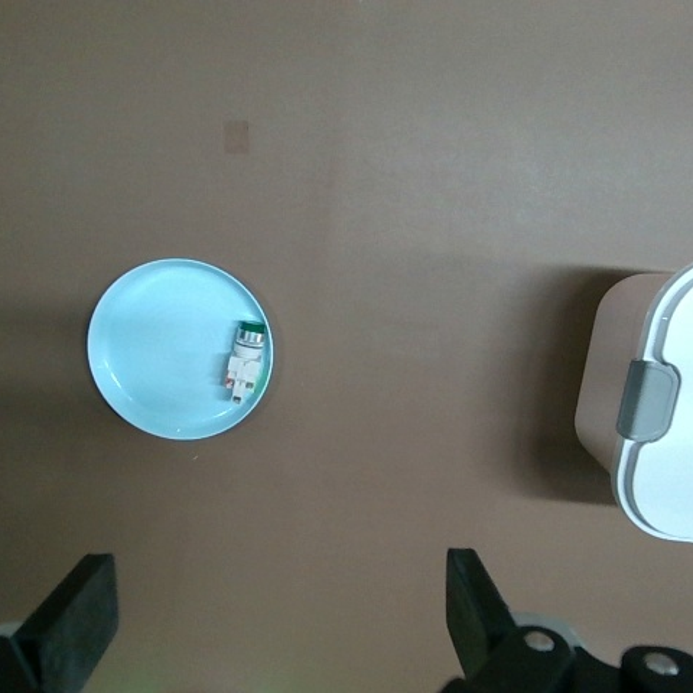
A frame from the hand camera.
Teleop here, how wide is the light blue plate seen at column 165, row 321 so I can set the jaws? No need to be exact. Spell it out. -> nineteen centimetres
